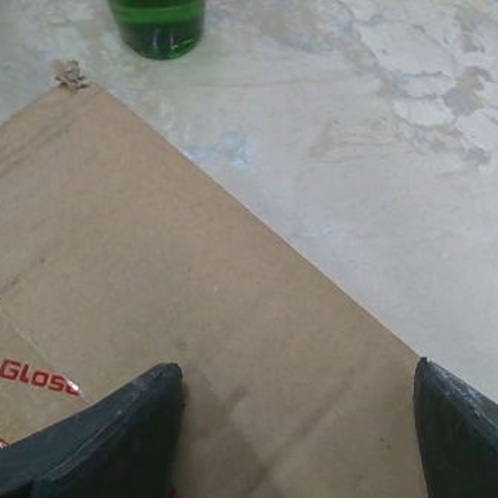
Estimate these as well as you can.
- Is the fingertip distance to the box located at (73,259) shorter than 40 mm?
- no
